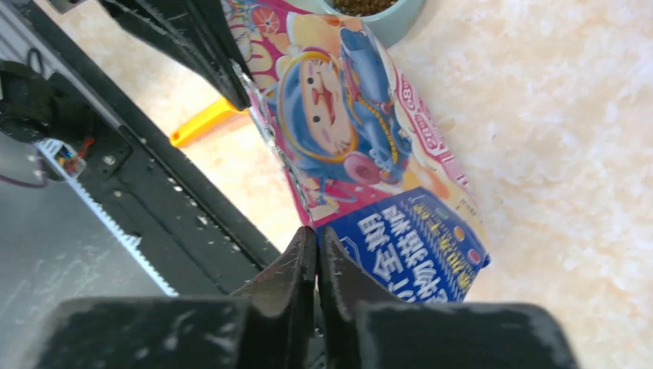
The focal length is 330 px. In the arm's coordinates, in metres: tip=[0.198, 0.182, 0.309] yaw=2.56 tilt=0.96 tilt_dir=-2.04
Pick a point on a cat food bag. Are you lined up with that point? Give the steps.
Cat food bag: pixel (377, 180)
Going straight down, the gripper lands at: (359, 219)
Offset right in the image: about 0.027 m
Offset up in the image: about 0.032 m
Image right, in the arm's axes = (cos(yaw), sin(yaw)) = (cos(2.56), sin(2.56)) = (-0.836, 0.549)
Image up, in the arm's axes = (-sin(yaw), cos(yaw)) = (-0.549, -0.836)
Move = offset right * image right + offset up * image up = 0.027 * (-0.836, 0.549) + 0.032 * (-0.549, -0.836) = (-0.040, -0.012) m
Goal = tip + move = (0.198, 0.182) + (-0.040, -0.012) = (0.158, 0.170) m
Distance to move = sqrt((-0.040)^2 + (-0.012)^2) = 0.042 m
Lined up (within 0.02 m)? 0.042 >= 0.02, so no
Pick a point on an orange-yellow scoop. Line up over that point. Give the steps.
Orange-yellow scoop: pixel (221, 111)
Going straight down, the gripper lands at: (359, 219)
Offset right in the image: about -0.180 m
Offset up in the image: about 0.145 m
Image right, in the arm's axes = (cos(yaw), sin(yaw)) = (cos(2.56), sin(2.56)) = (-0.836, 0.549)
Image up, in the arm's axes = (-sin(yaw), cos(yaw)) = (-0.549, -0.836)
Move = offset right * image right + offset up * image up = -0.180 * (-0.836, 0.549) + 0.145 * (-0.549, -0.836) = (0.071, -0.220) m
Goal = tip + move = (0.198, 0.182) + (0.071, -0.220) = (0.269, -0.038) m
Distance to move = sqrt(0.071^2 + (-0.220)^2) = 0.231 m
Lined up before moving (within 0.02 m)? 0.231 >= 0.02, so no
